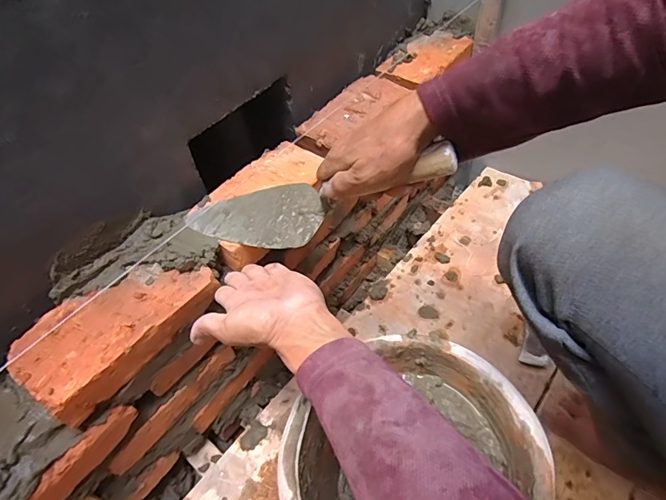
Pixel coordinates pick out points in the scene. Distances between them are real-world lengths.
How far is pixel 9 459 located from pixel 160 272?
0.21 m

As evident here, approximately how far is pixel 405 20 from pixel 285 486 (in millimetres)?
743

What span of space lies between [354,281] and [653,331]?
1.707ft

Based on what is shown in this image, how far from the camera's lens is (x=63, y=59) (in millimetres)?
349

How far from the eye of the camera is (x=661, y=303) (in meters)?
0.28

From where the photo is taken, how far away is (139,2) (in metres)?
0.38

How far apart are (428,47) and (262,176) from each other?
418mm

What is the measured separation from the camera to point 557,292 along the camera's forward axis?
1.009ft

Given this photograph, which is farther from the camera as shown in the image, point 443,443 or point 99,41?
point 99,41

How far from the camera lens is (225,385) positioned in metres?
0.58

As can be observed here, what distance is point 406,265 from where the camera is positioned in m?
0.77

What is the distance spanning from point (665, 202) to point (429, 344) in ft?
0.85

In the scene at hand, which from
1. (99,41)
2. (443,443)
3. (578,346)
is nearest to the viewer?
(443,443)

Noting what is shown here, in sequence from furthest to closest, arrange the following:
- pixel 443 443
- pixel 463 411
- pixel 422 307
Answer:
pixel 422 307
pixel 463 411
pixel 443 443

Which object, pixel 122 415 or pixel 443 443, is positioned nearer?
pixel 443 443

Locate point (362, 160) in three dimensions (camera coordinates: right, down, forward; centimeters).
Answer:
(2.6, -7.8, 36.6)

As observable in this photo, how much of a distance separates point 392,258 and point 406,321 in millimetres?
145

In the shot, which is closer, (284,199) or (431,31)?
(284,199)

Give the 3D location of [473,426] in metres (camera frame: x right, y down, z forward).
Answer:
(0.154, 0.193, 0.459)

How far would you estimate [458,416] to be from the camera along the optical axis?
18.26 inches

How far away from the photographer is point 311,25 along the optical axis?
0.58 m

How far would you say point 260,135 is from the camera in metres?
0.78

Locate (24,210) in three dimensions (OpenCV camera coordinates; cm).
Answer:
(-28.0, -3.6, 38.1)
